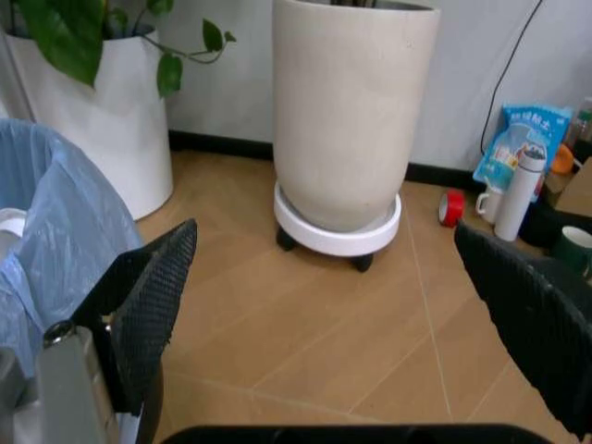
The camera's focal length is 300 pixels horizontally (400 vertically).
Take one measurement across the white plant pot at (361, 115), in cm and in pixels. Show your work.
Actual span ~ 34.7 cm
Edge pixels: (274, 115), (417, 115)
Span in the image = 417 - 274 = 143 px
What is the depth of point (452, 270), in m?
0.875
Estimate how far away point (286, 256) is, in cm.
88.1
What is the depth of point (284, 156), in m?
0.780
